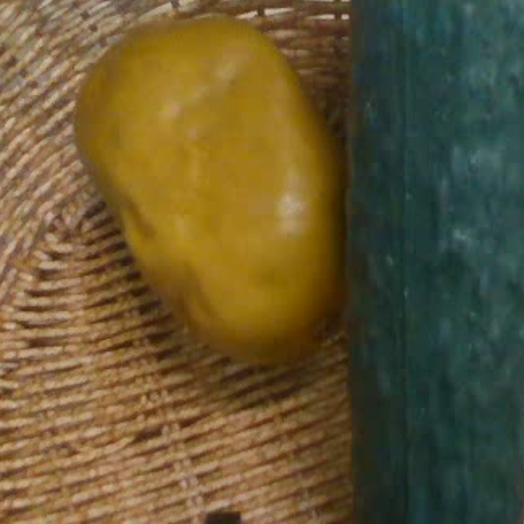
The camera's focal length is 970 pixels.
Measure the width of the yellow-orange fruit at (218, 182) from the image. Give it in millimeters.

The yellow-orange fruit at (218, 182) is roughly 52 mm across.

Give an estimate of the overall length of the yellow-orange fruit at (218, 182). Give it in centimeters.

In real life, the yellow-orange fruit at (218, 182) is about 8.5 cm long.

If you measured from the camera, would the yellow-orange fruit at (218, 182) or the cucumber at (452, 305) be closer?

In the depth comparison of the yellow-orange fruit at (218, 182) and the cucumber at (452, 305), the closer one is the cucumber.

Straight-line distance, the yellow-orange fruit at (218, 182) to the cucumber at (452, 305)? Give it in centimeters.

In the real scene, the yellow-orange fruit at (218, 182) and the cucumber at (452, 305) are separated by 6.3 cm, point to point.

